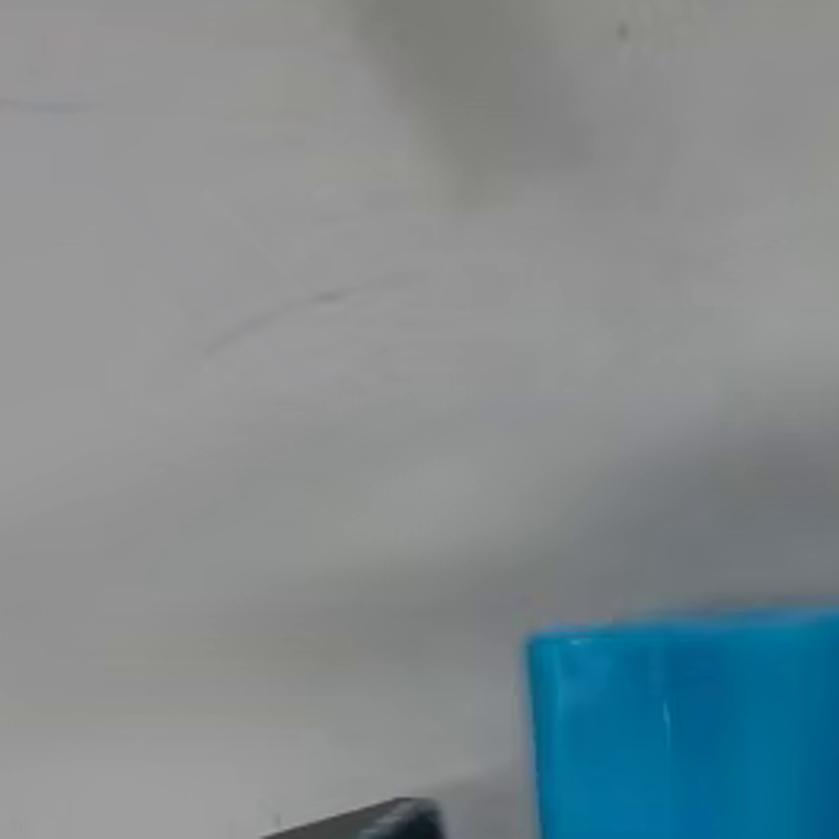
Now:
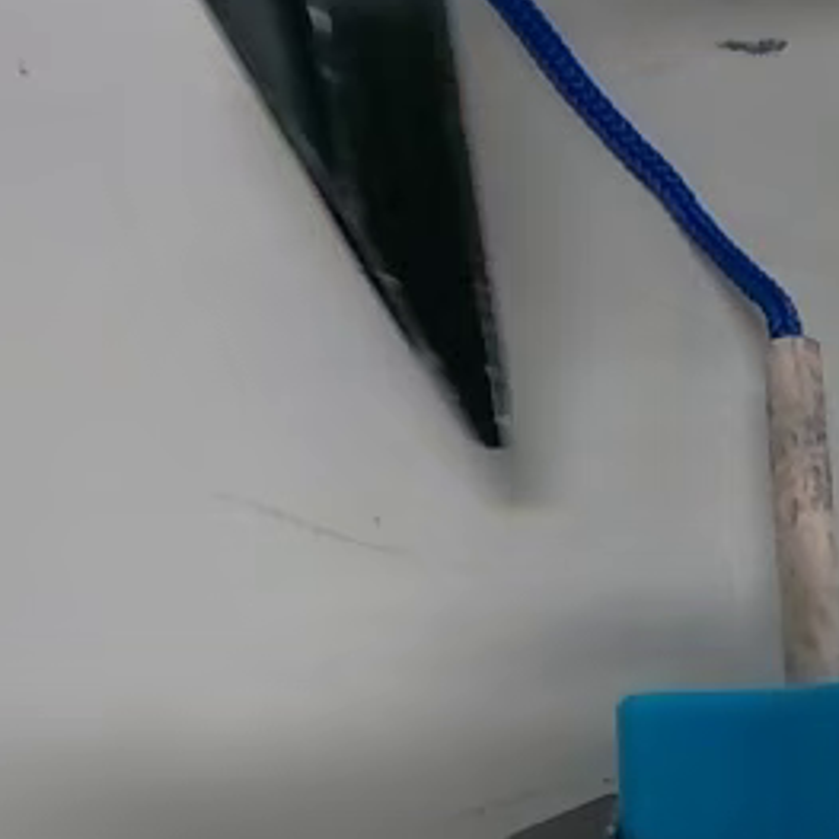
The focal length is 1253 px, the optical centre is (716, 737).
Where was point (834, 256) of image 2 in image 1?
out of view
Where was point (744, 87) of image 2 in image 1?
out of view
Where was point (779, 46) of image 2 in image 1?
out of view
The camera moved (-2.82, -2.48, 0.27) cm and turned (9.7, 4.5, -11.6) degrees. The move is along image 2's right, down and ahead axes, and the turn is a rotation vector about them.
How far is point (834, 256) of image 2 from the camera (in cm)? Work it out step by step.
Match in image 1: out of view, so can't triangulate
Estimated depth ≈ 11.7 cm
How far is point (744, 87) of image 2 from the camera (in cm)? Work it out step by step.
Match in image 1: out of view, so can't triangulate
Estimated depth ≈ 11.8 cm
